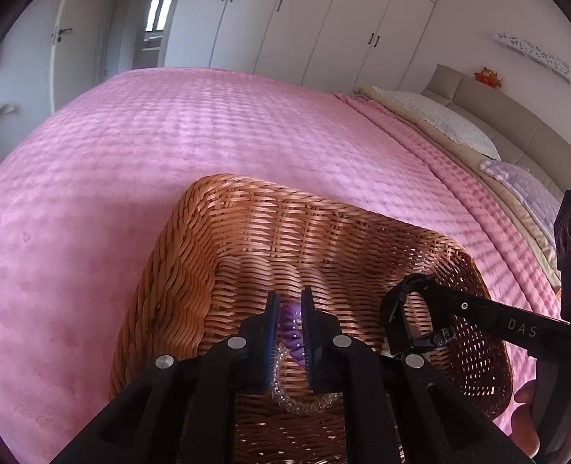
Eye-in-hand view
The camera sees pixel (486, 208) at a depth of 53.1 centimeters.
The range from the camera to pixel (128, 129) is 30.0 centimeters.
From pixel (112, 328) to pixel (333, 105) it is 98.1 centimeters.
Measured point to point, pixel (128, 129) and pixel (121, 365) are 37.9 centimeters apart.
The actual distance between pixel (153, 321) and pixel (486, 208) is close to 82.7 centimeters.
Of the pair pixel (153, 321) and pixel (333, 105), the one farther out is pixel (333, 105).
